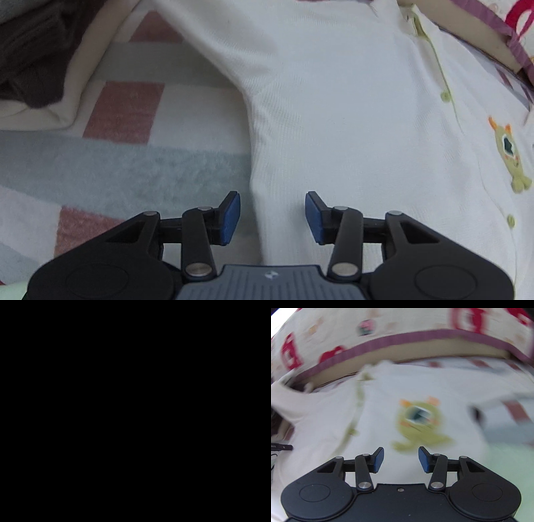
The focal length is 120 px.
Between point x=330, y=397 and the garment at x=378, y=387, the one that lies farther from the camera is point x=330, y=397.
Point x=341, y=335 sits 39.1 centimeters from the camera.
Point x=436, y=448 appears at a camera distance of 19.3 centimeters.
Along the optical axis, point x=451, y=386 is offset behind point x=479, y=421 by 7.9 centimeters.
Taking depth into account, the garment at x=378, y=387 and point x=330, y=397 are 21.9 centimeters apart.
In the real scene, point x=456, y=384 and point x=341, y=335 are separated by 50.3 centimeters, point to point.
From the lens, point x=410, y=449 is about 20.4 centimeters away.
